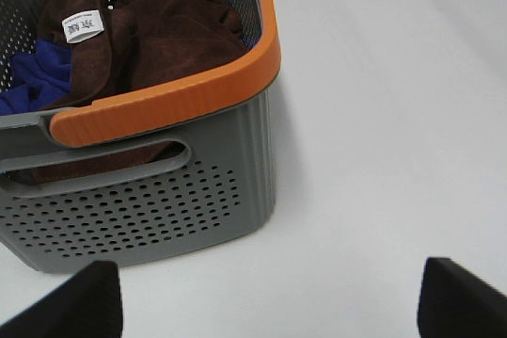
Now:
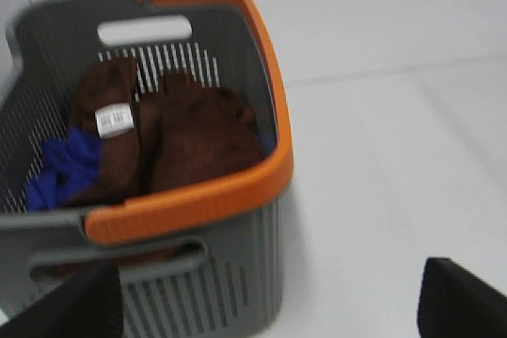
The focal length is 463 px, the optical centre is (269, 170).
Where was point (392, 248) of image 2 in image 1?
[389, 148]
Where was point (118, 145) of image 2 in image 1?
[88, 52]
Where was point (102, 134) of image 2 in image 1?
[68, 39]
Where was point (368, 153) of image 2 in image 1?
[362, 54]
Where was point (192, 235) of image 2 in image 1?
[172, 135]
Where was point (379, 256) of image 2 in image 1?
[375, 158]
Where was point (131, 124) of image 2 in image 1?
[100, 29]
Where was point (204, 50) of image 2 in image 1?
out of view
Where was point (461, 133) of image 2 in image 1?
[461, 26]
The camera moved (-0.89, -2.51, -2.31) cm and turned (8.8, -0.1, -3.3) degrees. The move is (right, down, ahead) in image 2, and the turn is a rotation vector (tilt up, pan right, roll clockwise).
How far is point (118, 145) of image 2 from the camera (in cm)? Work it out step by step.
Same point in image 1: (88, 52)
Lens distortion: small
Corrected for the turn = (88, 52) rotated by (-8.8, 0.1, 3.3) degrees = (99, 116)
Parallax in y = 116 - 145 = -29 px
Pixels from centre = 116 - 170 = -54 px
Depth = (focal length × move down - pixels from centre × move ahead) / parallax = (463 × (-2.51) - (-54) × (-2.31)) / (-29) = (-1162.13 - 124.74) / (-29) = -1286.87 / (-29) = 44.4 cm
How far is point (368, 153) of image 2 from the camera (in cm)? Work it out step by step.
Same point in image 1: (362, 54)
Lens distortion: small
Corrected for the turn = (362, 54) rotated by (-8.8, 0.1, 3.3) degrees = (365, 133)
Parallax in y = 133 - 153 = -20 px
Pixels from centre = 133 - 170 = -37 px
Depth = (focal length × move down - pixels from centre × move ahead) / parallax = (463 × (-2.51) - (-37) × (-2.31)) / (-20) = (-1162.13 - 85.47) / (-20) = -1247.6 / (-20) = 62.4 cm
